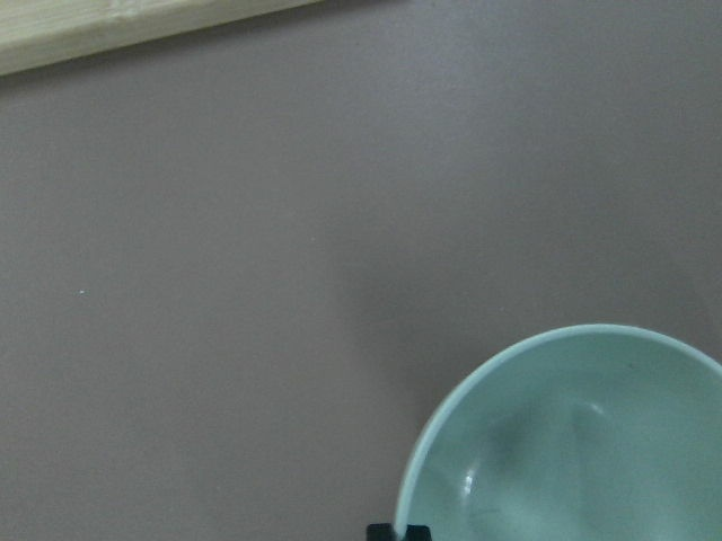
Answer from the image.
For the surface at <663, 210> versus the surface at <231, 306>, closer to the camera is the surface at <231, 306>.
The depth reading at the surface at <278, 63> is 9.6 inches.
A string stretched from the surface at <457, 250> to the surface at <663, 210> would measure 4.3 inches.
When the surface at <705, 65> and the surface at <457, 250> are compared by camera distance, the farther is the surface at <705, 65>.
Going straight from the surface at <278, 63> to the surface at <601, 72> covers 6.5 inches.
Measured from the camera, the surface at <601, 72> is 10.6 inches away.
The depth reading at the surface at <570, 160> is 10.1 inches.
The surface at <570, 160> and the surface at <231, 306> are 6.9 inches apart.
